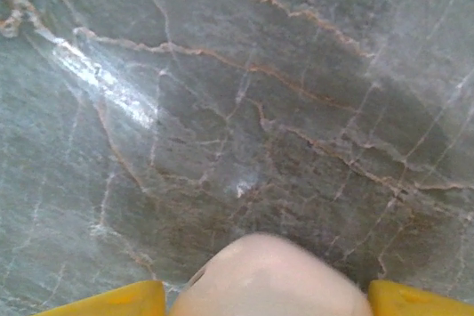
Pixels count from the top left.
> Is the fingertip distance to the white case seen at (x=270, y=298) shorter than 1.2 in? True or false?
True
